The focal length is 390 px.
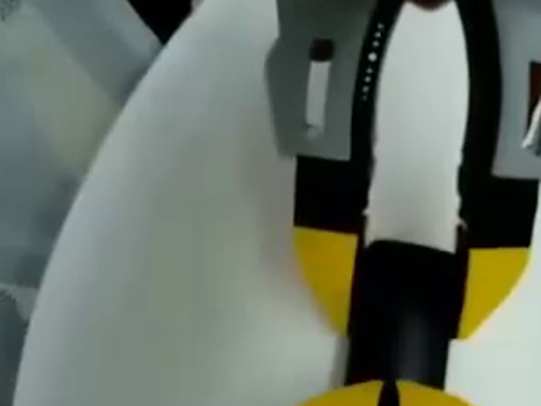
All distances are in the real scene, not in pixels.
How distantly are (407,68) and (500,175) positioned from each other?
123mm

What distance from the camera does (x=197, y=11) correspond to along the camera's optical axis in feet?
0.801

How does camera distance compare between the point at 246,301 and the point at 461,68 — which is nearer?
the point at 246,301

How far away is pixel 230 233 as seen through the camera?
0.172 metres

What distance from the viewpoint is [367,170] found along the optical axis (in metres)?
0.110

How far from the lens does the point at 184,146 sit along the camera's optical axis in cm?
19.6

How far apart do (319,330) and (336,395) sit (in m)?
0.055

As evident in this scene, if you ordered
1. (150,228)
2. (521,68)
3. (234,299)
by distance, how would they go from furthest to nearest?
1. (150,228)
2. (234,299)
3. (521,68)

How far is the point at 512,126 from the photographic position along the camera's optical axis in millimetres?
87

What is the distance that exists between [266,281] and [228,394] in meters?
0.051

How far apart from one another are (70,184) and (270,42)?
0.160m

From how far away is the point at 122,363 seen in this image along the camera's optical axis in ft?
0.515

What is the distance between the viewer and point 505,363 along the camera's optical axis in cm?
12.8

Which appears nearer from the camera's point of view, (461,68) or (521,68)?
(521,68)

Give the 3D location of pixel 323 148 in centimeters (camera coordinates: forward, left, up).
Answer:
(10.9, -1.5, 1.6)

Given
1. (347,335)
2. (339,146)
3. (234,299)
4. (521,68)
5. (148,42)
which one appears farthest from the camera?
(148,42)

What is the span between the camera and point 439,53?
19.8 centimetres

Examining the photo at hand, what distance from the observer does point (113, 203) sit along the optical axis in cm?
19.0

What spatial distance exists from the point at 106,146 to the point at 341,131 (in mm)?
154

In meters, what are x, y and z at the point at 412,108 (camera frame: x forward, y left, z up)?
(0.184, -0.072, 0.049)

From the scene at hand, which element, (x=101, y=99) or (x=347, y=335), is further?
(x=101, y=99)

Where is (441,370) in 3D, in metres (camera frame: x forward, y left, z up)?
(0.125, -0.060, -0.064)

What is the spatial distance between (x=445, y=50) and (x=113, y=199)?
0.670 ft
